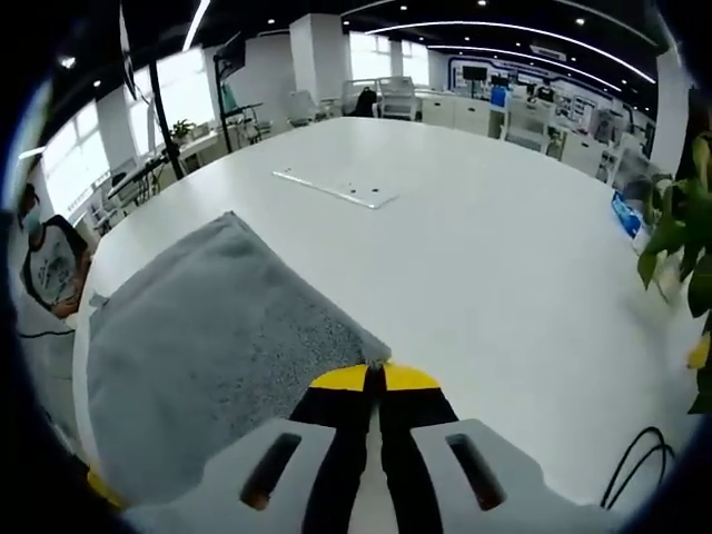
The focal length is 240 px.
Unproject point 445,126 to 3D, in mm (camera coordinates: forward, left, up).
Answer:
(2151, -845, 1445)

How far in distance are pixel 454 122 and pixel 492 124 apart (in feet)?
1.362

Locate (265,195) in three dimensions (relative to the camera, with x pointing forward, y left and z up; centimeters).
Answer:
(37.9, 18.1, 11.5)

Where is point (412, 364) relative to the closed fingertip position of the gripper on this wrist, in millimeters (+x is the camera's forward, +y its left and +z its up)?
(26, -21, -19)

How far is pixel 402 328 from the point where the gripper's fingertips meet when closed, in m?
0.052

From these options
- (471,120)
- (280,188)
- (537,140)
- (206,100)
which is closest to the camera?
(280,188)

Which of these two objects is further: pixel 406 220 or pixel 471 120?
pixel 471 120

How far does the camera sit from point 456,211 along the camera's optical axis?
294 mm

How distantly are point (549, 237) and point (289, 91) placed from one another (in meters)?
5.336

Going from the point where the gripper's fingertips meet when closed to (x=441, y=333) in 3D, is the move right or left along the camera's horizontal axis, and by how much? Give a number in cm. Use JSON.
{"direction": "right", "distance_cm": 4.6}

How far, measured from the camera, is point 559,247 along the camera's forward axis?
0.230 metres

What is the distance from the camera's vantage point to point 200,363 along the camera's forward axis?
14.5 cm

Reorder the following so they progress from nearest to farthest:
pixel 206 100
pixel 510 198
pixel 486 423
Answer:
pixel 486 423 < pixel 510 198 < pixel 206 100

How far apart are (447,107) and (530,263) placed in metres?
2.512

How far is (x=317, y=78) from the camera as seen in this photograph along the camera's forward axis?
3127 mm

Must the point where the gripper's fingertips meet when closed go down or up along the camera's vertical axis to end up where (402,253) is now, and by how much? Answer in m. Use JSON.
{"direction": "up", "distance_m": 0.062}

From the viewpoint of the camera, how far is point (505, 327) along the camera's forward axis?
0.165 m

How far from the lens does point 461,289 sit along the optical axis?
20.0 centimetres

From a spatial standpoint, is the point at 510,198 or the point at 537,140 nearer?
the point at 510,198

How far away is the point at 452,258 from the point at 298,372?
0.178 meters

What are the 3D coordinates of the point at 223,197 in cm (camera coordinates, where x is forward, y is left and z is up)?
(40.3, 29.5, 12.7)

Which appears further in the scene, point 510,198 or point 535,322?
point 510,198

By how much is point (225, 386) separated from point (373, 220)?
240 mm

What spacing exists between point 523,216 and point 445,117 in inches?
94.80

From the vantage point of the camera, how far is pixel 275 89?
11.796ft

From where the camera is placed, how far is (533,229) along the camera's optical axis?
0.845 ft

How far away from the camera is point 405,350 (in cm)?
16.3
